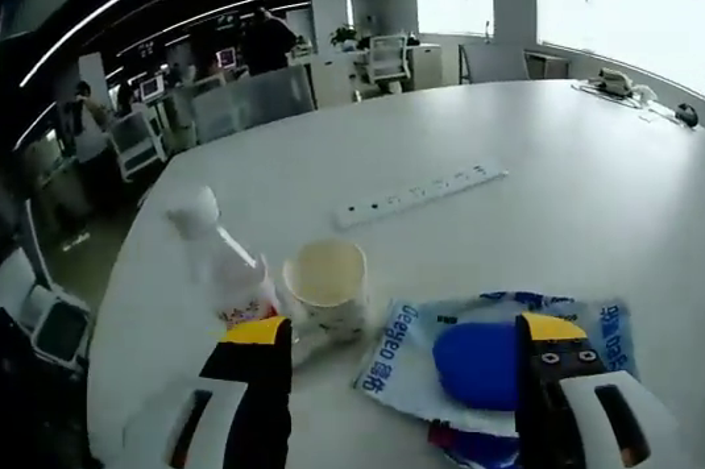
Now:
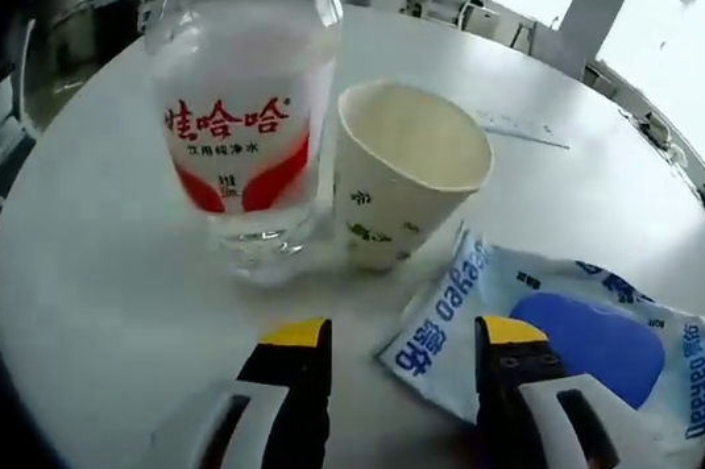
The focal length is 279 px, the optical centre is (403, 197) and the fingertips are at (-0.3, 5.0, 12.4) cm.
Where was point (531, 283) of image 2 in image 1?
[449, 321]
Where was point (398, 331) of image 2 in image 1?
[361, 370]
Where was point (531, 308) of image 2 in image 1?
[447, 340]
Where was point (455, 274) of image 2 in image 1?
[389, 332]
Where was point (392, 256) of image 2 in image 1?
[349, 332]
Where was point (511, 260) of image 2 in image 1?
[432, 309]
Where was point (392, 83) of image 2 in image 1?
[312, 241]
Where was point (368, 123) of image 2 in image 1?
[302, 279]
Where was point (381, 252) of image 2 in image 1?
[341, 332]
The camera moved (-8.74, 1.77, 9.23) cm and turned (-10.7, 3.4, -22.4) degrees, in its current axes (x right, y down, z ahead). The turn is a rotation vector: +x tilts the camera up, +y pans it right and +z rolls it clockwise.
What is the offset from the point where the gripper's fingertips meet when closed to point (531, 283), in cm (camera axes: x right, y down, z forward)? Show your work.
Match in image 1: (449, 321)
Lens distortion: too large to triangulate
Depth ≈ 15.0 cm
Right of the camera ≈ 7.8 cm
Down from the camera ≈ 5.2 cm
From the fingertips = (right, down, depth) - fingertips = (7.8, 5.2, 15.0) - (-0.3, 5.0, 12.4) = (8.1, 0.2, 2.6) cm
Between the fingers? no
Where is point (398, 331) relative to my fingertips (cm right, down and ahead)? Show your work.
Match in image 1: (361, 370)
Lens distortion: too large to triangulate
Depth ≈ 12.1 cm
Right of the camera ≈ -0.2 cm
Down from the camera ≈ 6.3 cm
From the fingertips = (right, down, depth) - fingertips = (-0.2, 6.3, 12.1) - (-0.3, 5.0, 12.4) = (0.1, 1.3, -0.3) cm
Between the fingers? maybe
